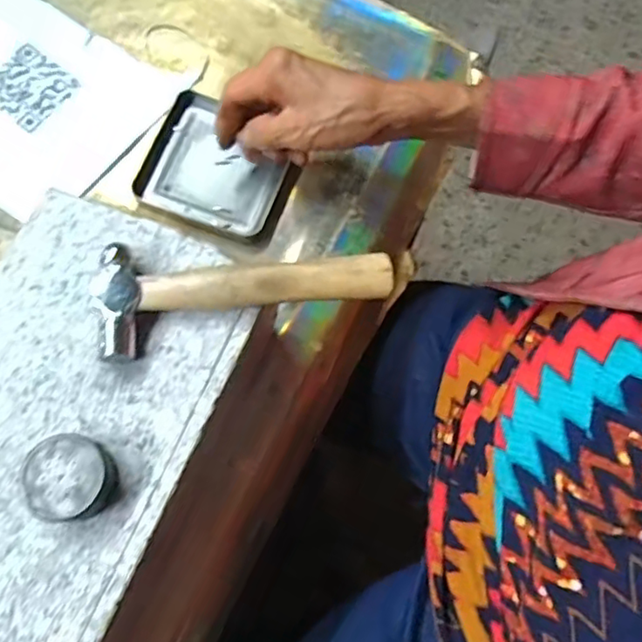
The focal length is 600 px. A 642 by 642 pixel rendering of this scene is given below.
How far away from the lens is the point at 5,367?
0.306m

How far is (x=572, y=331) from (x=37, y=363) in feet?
0.882

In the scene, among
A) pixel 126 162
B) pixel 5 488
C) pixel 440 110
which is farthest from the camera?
pixel 126 162

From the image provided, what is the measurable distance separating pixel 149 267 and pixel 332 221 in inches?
5.73

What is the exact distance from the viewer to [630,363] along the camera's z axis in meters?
0.257

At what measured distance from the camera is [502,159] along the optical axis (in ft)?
1.191

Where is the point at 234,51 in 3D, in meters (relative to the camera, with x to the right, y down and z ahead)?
(-0.069, -0.213, 0.479)

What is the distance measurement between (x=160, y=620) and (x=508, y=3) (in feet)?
4.080

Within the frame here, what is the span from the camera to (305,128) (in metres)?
0.354

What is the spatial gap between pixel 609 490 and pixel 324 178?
284mm

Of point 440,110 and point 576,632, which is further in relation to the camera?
point 440,110

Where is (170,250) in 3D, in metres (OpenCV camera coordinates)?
(-0.082, -0.038, 0.331)

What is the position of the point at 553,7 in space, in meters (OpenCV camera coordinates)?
(0.468, -0.631, 1.216)

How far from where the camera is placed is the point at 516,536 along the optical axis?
0.294 meters

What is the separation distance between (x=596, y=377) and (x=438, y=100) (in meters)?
0.178

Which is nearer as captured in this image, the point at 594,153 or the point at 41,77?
the point at 594,153

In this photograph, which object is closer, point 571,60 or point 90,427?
point 90,427

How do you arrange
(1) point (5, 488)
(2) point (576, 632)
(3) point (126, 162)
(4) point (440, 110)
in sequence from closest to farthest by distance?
1. (2) point (576, 632)
2. (1) point (5, 488)
3. (4) point (440, 110)
4. (3) point (126, 162)

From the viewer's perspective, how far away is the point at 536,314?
416 mm

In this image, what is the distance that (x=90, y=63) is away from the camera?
0.466 m

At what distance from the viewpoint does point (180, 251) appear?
0.331 metres

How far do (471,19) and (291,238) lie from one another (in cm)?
98.8

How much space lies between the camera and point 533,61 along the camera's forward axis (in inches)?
45.88
